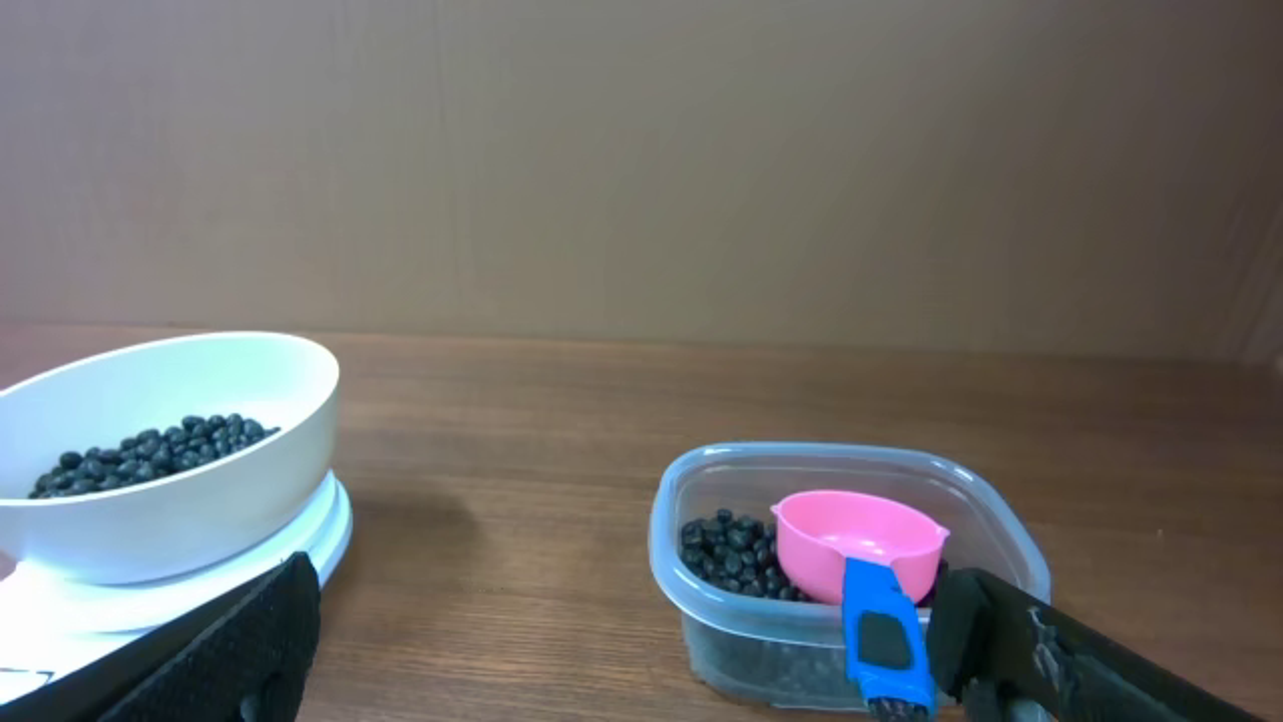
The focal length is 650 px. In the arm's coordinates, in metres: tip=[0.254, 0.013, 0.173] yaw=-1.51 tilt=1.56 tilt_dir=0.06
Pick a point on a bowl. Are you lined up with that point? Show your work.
Bowl: at (141, 532)
Spot straight below the gripper: below the image
Offset right in the image ≈ -0.203 m
Offset up in the image ≈ 0.137 m
Image right, in the arm's axes = (cos(yaw), sin(yaw)) = (cos(-1.51), sin(-1.51)) = (0.061, -0.998)
Image up, in the arm's axes = (-sin(yaw), cos(yaw)) = (0.998, 0.061)
Move = offset right × image right + offset up × image up = -0.203 × (0.061, -0.998) + 0.137 × (0.998, 0.061) = (0.124, 0.211) m
Goal = tip + move = (0.254, 0.013) + (0.124, 0.211) = (0.378, 0.224) m
Distance to move = √(0.124² + 0.211²) = 0.245 m
Lined up (within 0.02 m)? 0.245 ≥ 0.02, so no
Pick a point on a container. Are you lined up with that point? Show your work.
Container: at (764, 642)
Spot straight below the gripper: below the image
Offset right in the image ≈ 0.051 m
Offset up in the image ≈ 0.109 m
Image right, in the arm's axes = (cos(yaw), sin(yaw)) = (cos(-1.51), sin(-1.51)) = (0.061, -0.998)
Image up, in the arm's axes = (-sin(yaw), cos(yaw)) = (0.998, 0.061)
Move = offset right × image right + offset up × image up = 0.051 × (0.061, -0.998) + 0.109 × (0.998, 0.061) = (0.112, -0.044) m
Goal = tip + move = (0.254, 0.013) + (0.112, -0.044) = (0.366, -0.031) m
Distance to move = √(0.112² + (-0.044)²) = 0.120 m
Lined up (within 0.02 m)? 0.120 ≥ 0.02, so no
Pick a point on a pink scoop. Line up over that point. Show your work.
Pink scoop: at (838, 524)
Spot straight below the gripper: below the image
Offset right in the image ≈ 0.099 m
Offset up in the image ≈ 0.181 m
Image right, in the arm's axes = (cos(yaw), sin(yaw)) = (cos(-1.51), sin(-1.51)) = (0.061, -0.998)
Image up, in the arm's axes = (-sin(yaw), cos(yaw)) = (0.998, 0.061)
Move = offset right × image right + offset up × image up = 0.099 × (0.061, -0.998) + 0.181 × (0.998, 0.061) = (0.187, -0.088) m
Goal = tip + move = (0.254, 0.013) + (0.187, -0.088) = (0.441, -0.075) m
Distance to move = √(0.187² + (-0.088)²) = 0.207 m
Lined up before the move (within 0.02 m)? 0.207 ≥ 0.02, so no
